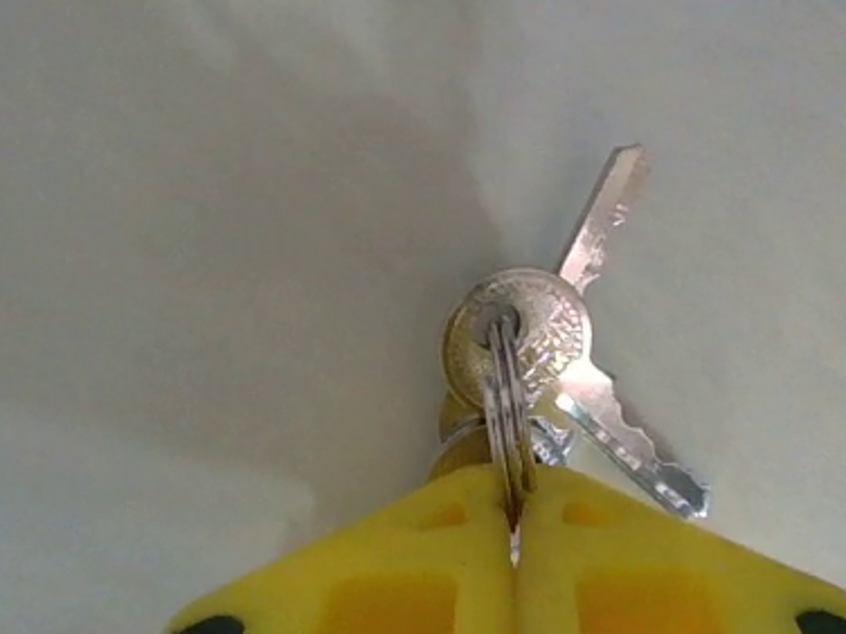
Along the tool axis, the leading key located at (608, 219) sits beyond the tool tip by 2.1 centimetres.
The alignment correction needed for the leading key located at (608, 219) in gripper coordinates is 1.1 centimetres right and 2.5 centimetres up.
